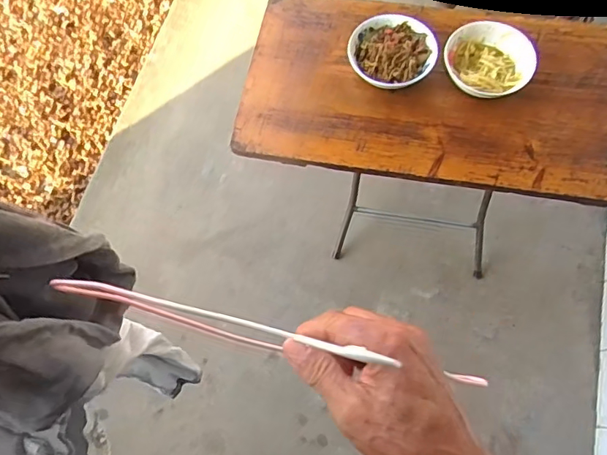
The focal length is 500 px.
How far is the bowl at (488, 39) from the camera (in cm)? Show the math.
Opposite edges: (443, 59), (537, 59)
Actual size ~ 19.6 cm
Apparent size = 537 - 443 = 94 px
Depth = focal length * actual size / apparent size = 500 * 19.6 / 94 = 104.3 cm
